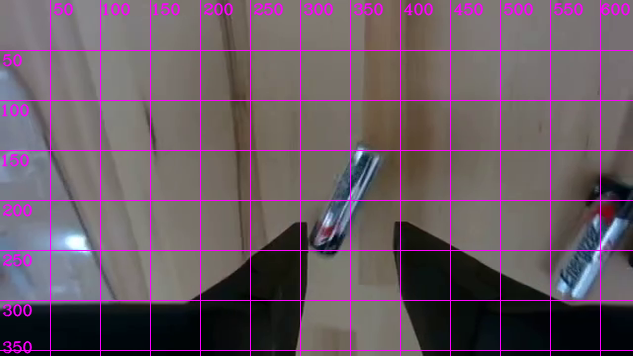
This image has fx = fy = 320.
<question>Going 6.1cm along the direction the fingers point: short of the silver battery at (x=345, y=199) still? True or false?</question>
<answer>false</answer>
